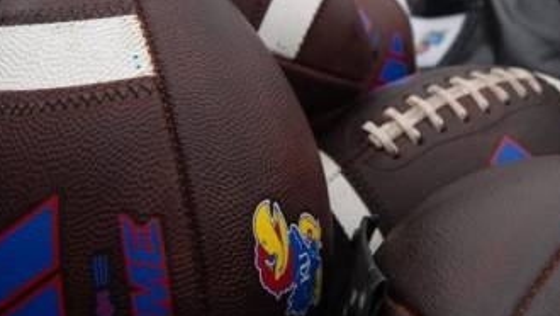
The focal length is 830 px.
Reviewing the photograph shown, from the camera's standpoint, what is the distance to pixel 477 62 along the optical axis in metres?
1.45

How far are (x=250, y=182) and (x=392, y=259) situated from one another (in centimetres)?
13

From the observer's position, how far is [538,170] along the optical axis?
70cm

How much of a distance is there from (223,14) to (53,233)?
9.0 inches

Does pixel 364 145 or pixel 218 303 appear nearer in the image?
pixel 218 303

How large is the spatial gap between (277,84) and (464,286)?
0.75 feet

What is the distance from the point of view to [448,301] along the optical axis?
593 mm

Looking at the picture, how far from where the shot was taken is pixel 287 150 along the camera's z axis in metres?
0.67

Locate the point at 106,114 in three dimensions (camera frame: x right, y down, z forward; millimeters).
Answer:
(-122, -32, 603)

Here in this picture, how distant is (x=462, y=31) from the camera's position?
5.17ft

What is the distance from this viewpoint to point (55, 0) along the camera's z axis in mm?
645

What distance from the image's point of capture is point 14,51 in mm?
630

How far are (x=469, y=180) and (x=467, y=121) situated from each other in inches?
7.9

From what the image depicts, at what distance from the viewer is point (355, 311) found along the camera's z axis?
63 centimetres

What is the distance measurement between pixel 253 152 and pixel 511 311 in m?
0.22

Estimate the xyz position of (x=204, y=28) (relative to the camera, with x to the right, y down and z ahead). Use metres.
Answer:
(-0.06, -0.10, 0.67)

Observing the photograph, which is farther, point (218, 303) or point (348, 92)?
point (348, 92)

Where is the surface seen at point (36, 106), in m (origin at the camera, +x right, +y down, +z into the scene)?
(-0.17, -0.04, 0.61)

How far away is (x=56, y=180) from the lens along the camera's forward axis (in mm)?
592

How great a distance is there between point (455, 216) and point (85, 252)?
283 mm

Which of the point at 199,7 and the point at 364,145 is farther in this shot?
the point at 364,145
